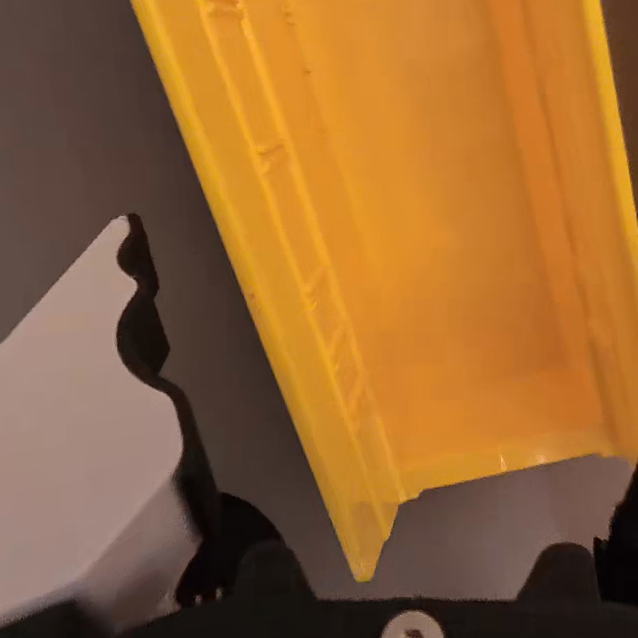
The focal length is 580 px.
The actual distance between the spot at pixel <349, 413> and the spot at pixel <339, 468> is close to 2.1 cm.
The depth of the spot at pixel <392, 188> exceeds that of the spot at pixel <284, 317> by 7.5 cm.
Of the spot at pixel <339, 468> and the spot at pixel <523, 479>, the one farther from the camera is the spot at pixel <523, 479>.
